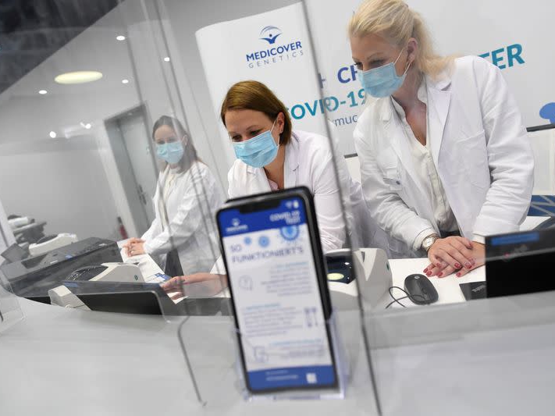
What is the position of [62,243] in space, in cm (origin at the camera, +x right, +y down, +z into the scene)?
(-83, 14, 156)

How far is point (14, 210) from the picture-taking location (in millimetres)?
1636

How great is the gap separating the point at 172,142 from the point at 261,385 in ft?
1.82

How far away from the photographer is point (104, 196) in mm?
1483

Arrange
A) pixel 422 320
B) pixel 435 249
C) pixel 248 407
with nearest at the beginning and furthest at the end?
pixel 248 407 → pixel 422 320 → pixel 435 249

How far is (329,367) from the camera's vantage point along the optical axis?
0.49 metres

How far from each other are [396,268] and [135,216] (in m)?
0.86

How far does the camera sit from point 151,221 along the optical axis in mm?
1255

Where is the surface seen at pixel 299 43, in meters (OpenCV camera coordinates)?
(0.05, -0.36, 0.86)

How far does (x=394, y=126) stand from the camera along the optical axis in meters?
1.30

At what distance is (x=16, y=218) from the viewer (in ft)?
5.26

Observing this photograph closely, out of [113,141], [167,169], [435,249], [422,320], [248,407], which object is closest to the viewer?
[248,407]

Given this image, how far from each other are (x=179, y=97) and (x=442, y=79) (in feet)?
2.66

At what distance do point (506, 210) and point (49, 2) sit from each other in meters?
1.68

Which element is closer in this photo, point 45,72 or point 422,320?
point 422,320

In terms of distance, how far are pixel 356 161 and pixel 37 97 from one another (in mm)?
1208

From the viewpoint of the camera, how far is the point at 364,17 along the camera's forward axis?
115 cm

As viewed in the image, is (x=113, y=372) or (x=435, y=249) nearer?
(x=113, y=372)

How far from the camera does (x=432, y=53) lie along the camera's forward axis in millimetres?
1278

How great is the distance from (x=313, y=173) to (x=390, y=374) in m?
0.35

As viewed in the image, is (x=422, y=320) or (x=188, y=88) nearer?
(x=422, y=320)

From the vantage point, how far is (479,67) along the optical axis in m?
1.18

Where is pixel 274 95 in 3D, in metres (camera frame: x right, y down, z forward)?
(-0.01, -0.21, 0.76)
